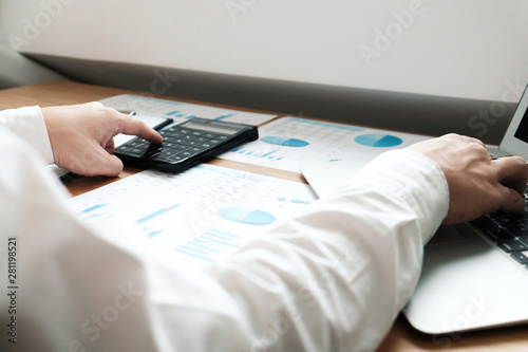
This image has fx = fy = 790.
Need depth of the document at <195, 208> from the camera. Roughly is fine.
78 cm.

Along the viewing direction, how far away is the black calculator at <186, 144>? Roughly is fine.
92 cm.

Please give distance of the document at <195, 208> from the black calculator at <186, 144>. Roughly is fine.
16 cm.

